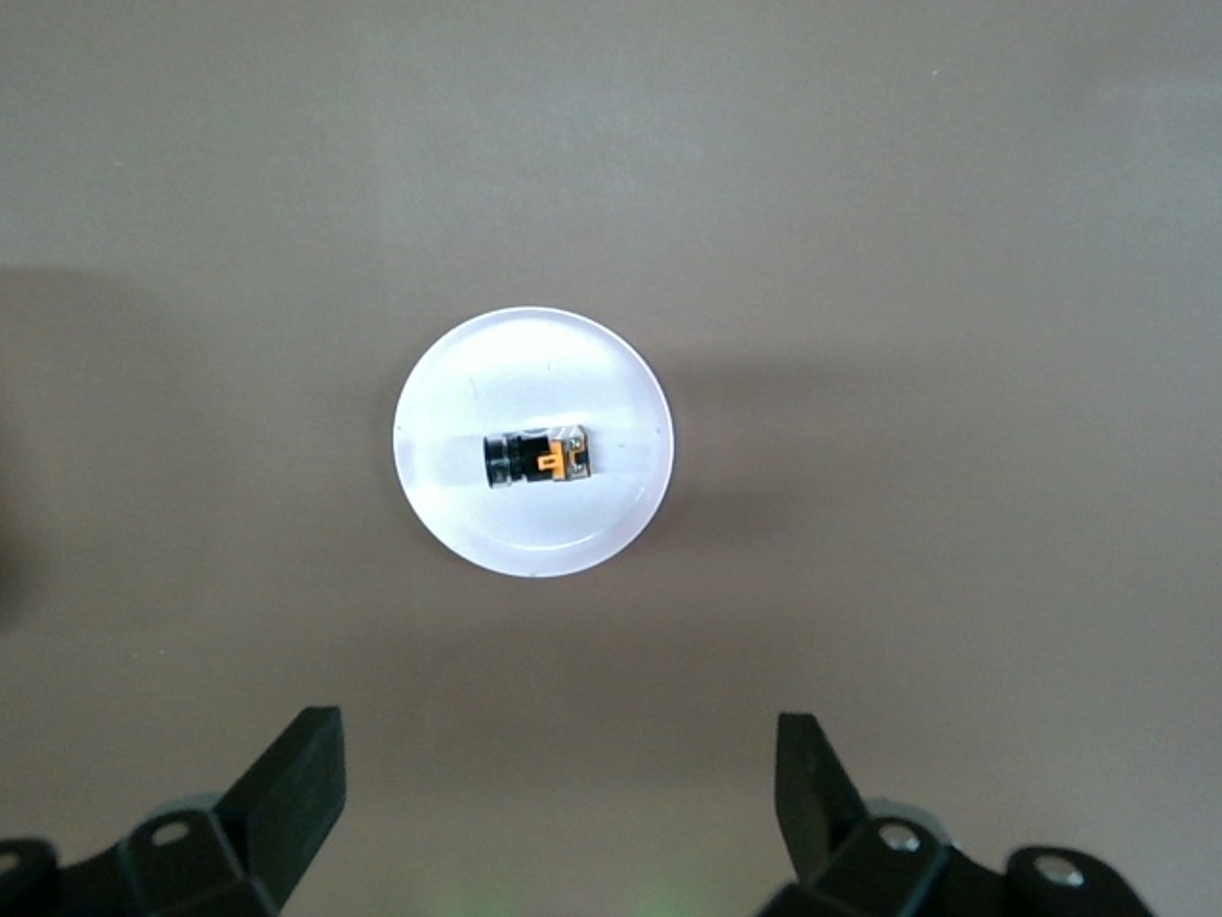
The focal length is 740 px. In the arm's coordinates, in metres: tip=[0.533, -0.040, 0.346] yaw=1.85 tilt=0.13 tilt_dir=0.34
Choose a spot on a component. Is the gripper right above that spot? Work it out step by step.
Component: pixel (554, 453)
Spot straight below the gripper: (589, 422)
Gap right in the picture ~ -0.022 m
Gap up in the picture ~ -0.014 m
Picture right, in the arm's axes = (cos(yaw), sin(yaw)) = (cos(1.85), sin(1.85)) = (-0.276, 0.961)
Picture up, in the arm's axes = (-sin(yaw), cos(yaw)) = (-0.961, -0.276)
Move = gap right * picture right + gap up * picture up = -0.022 * (-0.276, 0.961) + (-0.014) * (-0.961, -0.276) = (0.020, -0.017) m
Target = tip + move = (0.533, -0.040) + (0.020, -0.017) = (0.553, -0.057) m
Distance to move = sqrt(0.020**2 + (-0.017)**2) = 0.026 m
Lined up (within 0.02 m)? 0.026 >= 0.02, so no
